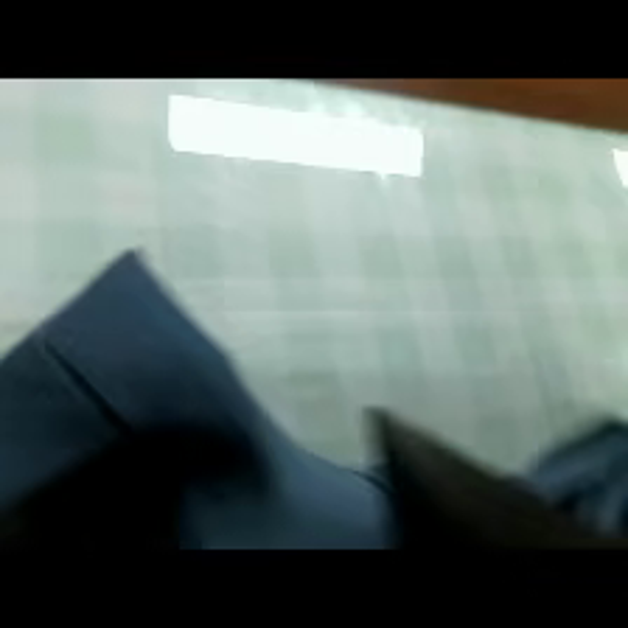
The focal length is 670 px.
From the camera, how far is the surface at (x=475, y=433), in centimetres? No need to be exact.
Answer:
51 cm
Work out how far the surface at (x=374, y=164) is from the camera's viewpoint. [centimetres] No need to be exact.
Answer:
54 cm
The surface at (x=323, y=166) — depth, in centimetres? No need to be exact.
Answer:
52 cm
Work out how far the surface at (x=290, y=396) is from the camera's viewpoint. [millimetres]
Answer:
444 mm
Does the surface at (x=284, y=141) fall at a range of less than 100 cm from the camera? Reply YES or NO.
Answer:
YES
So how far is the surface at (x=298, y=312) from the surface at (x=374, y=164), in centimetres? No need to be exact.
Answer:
16 cm
